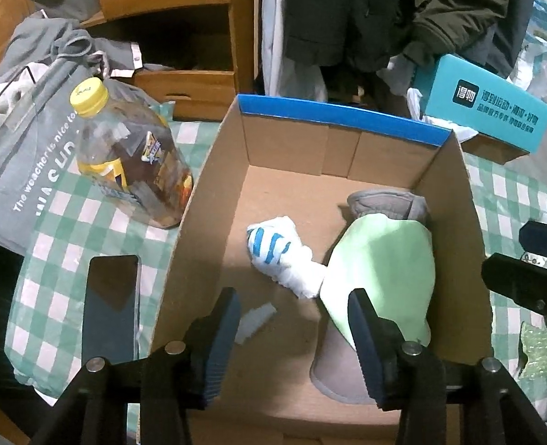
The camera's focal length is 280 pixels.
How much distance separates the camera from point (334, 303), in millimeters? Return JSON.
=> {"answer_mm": 226}
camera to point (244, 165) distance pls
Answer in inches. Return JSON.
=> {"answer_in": 13.0}
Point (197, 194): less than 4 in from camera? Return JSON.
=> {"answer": false}
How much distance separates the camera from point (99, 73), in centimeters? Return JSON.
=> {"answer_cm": 63.6}
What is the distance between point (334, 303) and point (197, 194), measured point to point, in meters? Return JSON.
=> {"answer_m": 0.144}
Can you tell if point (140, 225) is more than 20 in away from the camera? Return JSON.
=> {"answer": false}
